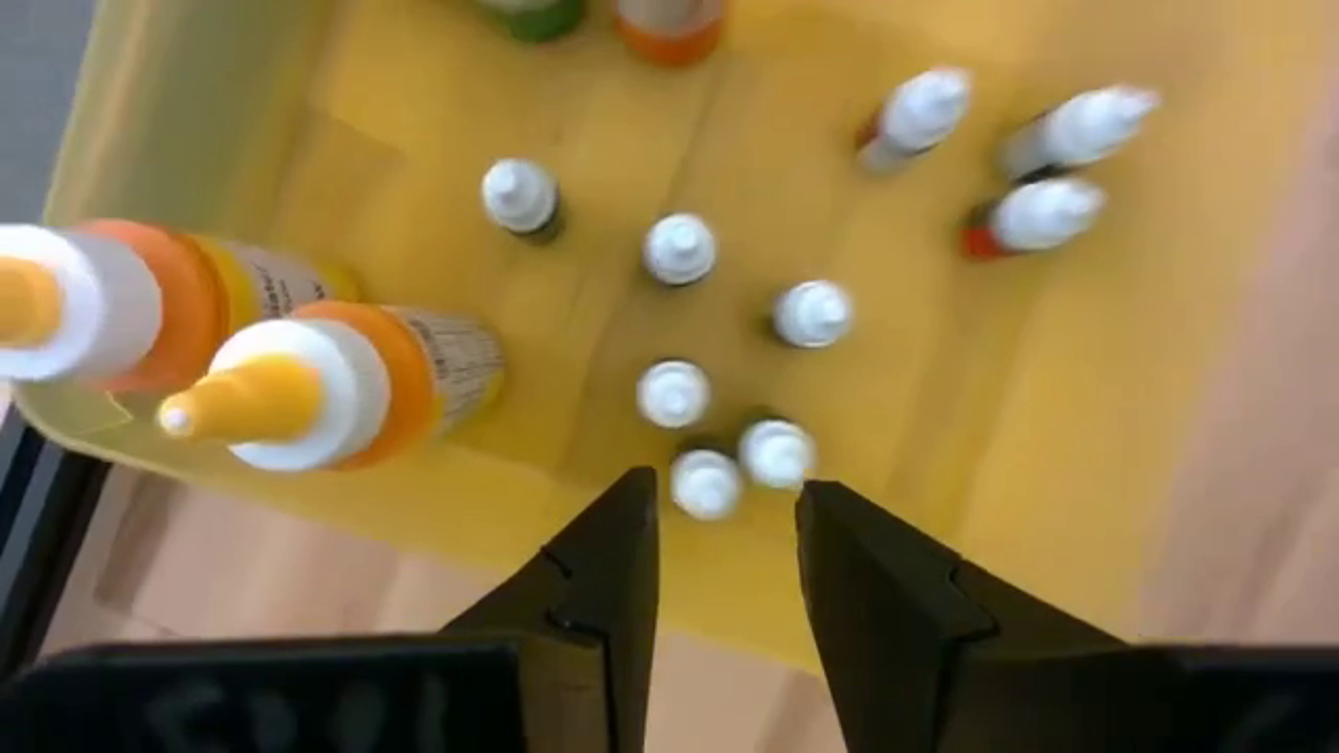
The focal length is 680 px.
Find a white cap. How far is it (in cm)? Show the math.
Location: (676, 249)
Edge pixels: (645, 248), (714, 248)
Size in the image = 714 - 645 = 69 px
Real size ≈ 1.7 cm
Depth = focal length × real size / size in the image = 680 × 1.7 / 69 = 16.8 cm
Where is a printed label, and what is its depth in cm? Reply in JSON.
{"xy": [457, 346], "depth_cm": 16.5}
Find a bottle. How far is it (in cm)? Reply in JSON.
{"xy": [350, 379], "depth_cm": 11.6}
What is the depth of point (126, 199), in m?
0.167
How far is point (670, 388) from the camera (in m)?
0.169
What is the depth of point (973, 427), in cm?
21.5
